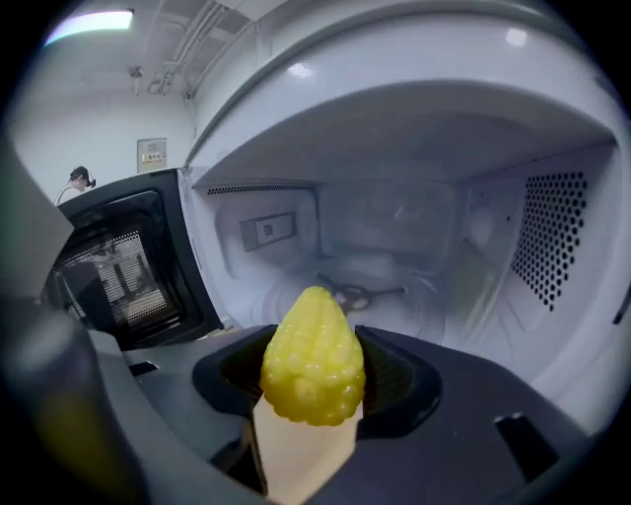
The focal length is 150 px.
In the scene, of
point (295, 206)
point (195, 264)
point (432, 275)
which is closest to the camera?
point (195, 264)

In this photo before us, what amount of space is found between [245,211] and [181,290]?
143mm

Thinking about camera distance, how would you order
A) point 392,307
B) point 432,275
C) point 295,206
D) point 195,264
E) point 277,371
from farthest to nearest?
point 295,206, point 432,275, point 392,307, point 195,264, point 277,371

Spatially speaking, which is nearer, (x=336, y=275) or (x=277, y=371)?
(x=277, y=371)

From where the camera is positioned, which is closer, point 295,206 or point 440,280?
point 440,280

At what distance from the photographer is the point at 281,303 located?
0.206 m

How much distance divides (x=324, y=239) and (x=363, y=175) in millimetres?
176

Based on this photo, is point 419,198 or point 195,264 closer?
point 195,264

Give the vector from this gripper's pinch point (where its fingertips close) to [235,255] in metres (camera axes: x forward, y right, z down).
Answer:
(0.107, -0.119, -0.048)

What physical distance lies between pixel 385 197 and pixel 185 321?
39.2 centimetres

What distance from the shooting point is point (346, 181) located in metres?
0.286

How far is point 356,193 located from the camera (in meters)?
0.293

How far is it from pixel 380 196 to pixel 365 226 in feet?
0.230

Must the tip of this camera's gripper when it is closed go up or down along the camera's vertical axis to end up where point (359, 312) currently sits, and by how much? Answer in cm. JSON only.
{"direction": "down", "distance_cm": 2.8}

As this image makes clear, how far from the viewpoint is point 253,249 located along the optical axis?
24.7 cm

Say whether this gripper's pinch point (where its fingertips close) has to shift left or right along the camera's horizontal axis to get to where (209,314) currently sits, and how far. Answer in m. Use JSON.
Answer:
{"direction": "left", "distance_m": 0.150}

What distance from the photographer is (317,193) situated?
0.330 m

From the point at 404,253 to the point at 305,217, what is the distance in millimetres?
227

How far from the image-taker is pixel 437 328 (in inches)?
5.47

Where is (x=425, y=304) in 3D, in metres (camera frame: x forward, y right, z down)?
(0.185, 0.159, 0.075)

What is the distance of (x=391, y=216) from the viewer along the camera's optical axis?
0.275 metres

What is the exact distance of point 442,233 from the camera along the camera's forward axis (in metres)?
0.224

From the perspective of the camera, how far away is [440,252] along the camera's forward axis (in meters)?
0.230

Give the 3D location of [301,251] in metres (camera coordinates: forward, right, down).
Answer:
(0.341, -0.036, -0.005)

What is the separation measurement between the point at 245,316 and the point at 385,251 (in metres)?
0.287

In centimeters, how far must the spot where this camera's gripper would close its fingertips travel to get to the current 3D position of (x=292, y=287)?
14.0

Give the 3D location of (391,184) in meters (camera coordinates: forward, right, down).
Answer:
(0.249, 0.140, -0.128)
